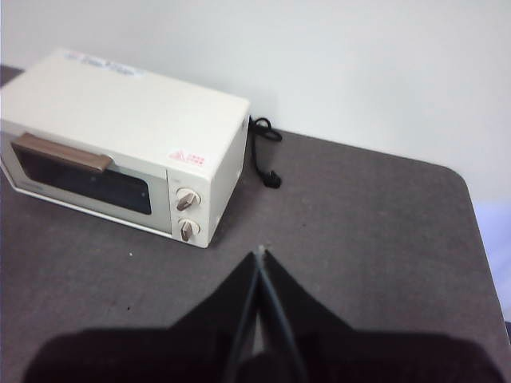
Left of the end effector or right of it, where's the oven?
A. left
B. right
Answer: A
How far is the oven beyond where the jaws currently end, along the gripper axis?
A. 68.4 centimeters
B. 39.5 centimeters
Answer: B
